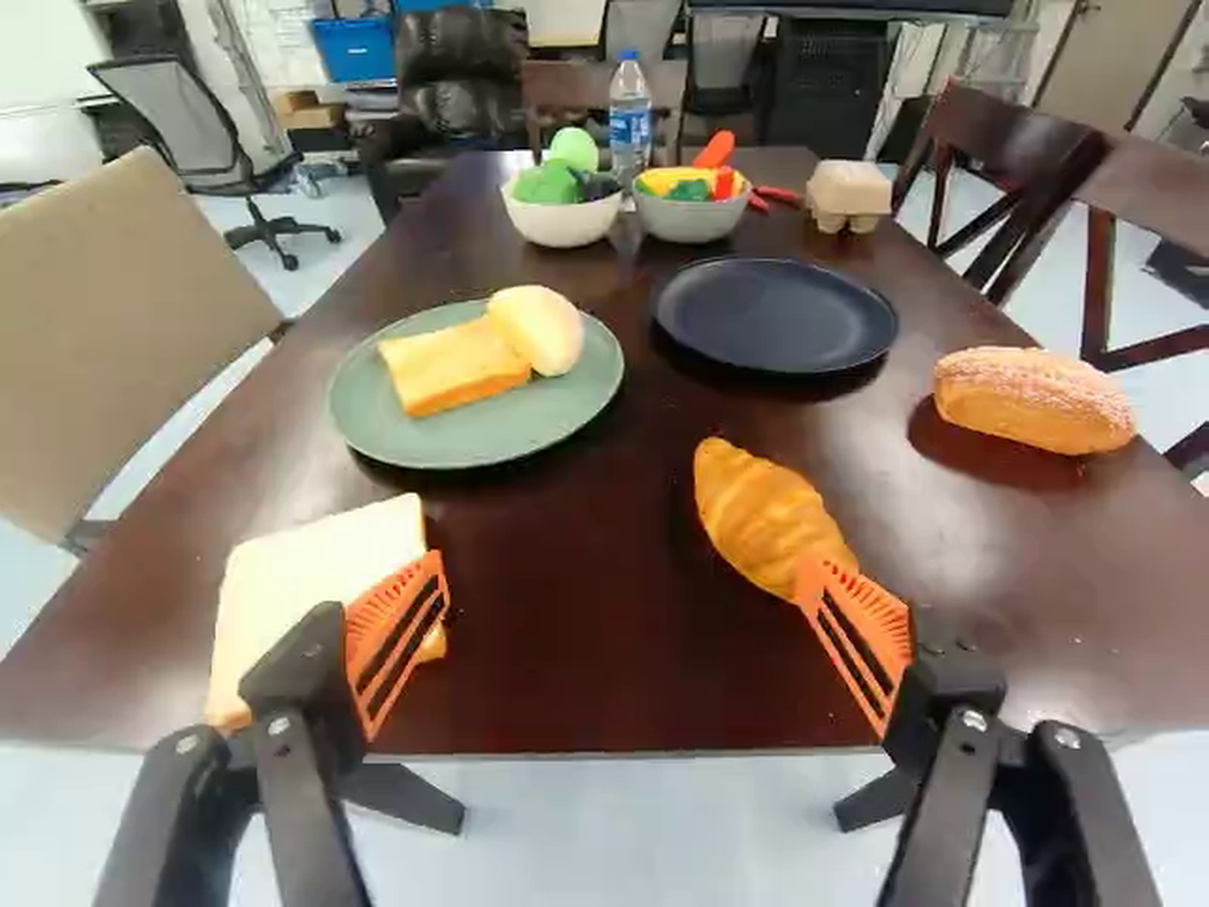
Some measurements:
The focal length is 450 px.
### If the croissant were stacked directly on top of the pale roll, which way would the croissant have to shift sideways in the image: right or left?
left

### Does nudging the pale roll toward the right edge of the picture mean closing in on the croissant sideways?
yes

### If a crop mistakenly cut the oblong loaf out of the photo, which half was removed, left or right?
right

